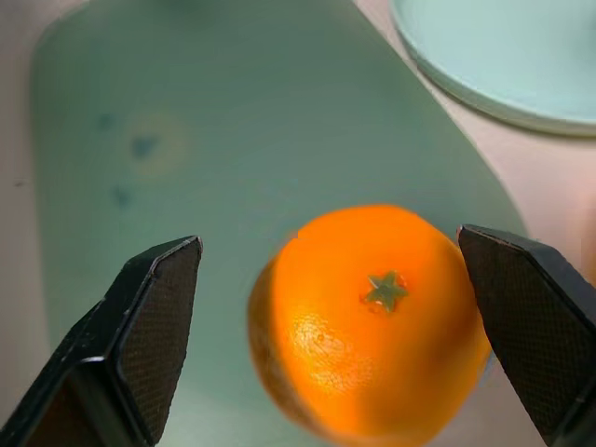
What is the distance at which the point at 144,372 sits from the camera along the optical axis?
0.065 metres

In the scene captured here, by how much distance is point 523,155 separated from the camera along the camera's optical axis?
0.182m

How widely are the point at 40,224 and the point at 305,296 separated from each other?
0.160 m

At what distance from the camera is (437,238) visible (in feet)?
0.340

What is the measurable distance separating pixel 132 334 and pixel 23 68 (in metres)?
0.261

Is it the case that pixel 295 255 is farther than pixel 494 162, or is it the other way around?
pixel 494 162

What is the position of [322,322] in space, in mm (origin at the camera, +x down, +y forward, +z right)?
(25, 93, 7)

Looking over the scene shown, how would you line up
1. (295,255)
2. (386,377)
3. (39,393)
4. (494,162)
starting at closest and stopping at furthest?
(39,393) → (386,377) → (295,255) → (494,162)

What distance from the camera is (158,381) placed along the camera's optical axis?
0.070 m

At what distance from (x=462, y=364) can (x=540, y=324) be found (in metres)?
0.026

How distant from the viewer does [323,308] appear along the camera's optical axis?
94mm

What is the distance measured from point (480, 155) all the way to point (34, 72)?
0.898 ft

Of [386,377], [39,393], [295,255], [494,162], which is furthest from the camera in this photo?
[494,162]

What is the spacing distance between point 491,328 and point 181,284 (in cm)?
7.1

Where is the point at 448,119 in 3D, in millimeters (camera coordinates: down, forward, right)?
(-55, 195, 82)

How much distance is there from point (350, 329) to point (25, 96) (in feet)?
0.820

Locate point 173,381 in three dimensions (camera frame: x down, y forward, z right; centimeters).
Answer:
(3.4, 7.8, -2.5)

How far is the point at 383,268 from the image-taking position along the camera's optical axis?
0.322ft

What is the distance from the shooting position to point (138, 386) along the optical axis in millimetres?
62

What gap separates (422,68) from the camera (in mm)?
214

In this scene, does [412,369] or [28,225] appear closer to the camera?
[412,369]

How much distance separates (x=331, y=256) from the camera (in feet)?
0.333

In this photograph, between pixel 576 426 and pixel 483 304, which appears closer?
pixel 576 426
